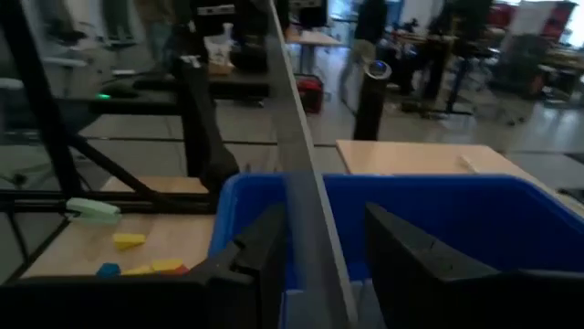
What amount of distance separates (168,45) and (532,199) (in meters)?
0.797

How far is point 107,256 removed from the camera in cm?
64.5

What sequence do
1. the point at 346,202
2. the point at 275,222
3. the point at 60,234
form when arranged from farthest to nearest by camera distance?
the point at 60,234 > the point at 346,202 > the point at 275,222

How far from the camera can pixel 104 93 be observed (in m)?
0.998

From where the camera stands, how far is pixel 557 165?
2.801m

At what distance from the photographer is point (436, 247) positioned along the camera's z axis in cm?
7.0

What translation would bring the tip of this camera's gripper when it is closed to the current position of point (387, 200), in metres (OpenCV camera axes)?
(0.163, 0.048, 0.444)

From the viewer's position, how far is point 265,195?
52.3cm

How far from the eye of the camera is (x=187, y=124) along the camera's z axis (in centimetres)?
108.4

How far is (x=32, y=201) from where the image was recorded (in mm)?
771

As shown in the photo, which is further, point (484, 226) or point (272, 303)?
point (484, 226)

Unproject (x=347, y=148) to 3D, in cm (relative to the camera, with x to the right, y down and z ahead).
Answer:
(21.7, -6.9, 123.2)

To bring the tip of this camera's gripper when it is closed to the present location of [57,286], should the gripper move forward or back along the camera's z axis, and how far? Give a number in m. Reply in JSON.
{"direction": "back", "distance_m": 0.074}

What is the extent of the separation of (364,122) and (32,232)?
1336 mm

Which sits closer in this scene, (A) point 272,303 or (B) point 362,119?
(A) point 272,303

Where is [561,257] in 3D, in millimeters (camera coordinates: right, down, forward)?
(426, 147, 468)

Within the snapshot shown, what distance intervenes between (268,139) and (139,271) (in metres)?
2.502

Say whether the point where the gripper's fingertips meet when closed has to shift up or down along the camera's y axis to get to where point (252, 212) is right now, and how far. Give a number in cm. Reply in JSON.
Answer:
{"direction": "down", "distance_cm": 6.6}

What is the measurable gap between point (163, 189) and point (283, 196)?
50.2cm

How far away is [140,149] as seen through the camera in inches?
100.58

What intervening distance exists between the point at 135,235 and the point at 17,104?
143.1cm

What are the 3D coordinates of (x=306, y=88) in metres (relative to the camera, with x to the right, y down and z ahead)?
(0.133, -0.913, 3.519)

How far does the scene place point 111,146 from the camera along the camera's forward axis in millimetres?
2564

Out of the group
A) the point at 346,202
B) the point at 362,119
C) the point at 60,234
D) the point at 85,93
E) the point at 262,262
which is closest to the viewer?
the point at 262,262

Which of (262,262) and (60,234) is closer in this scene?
(262,262)

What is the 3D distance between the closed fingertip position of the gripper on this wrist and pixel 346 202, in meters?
0.447

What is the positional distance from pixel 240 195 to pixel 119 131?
2869mm
